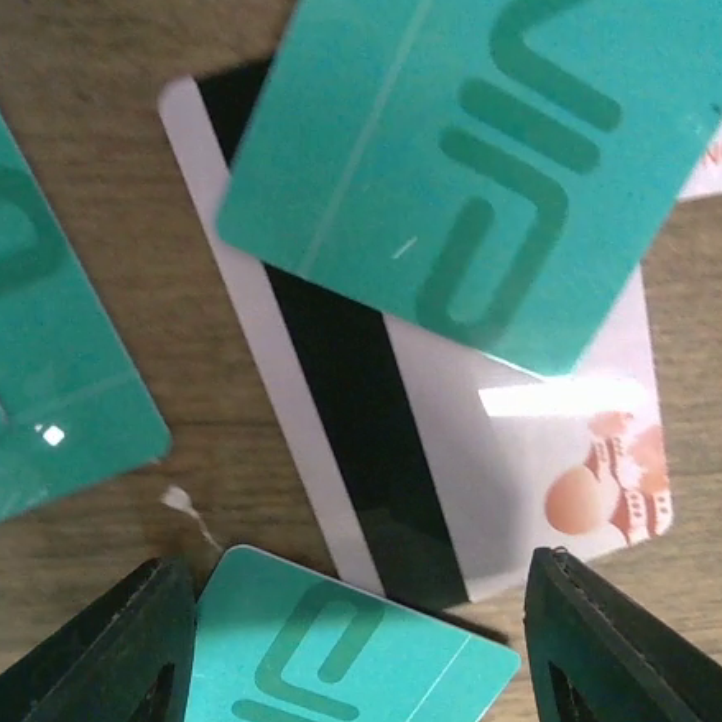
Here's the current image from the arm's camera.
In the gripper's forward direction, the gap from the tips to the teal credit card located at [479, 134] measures 11 millimeters.
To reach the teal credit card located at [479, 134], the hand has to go right.
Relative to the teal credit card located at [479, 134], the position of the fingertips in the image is lower.
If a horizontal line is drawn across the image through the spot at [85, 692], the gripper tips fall above it.
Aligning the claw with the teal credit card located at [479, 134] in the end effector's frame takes 14 millimeters to the right and 63 millimeters up.
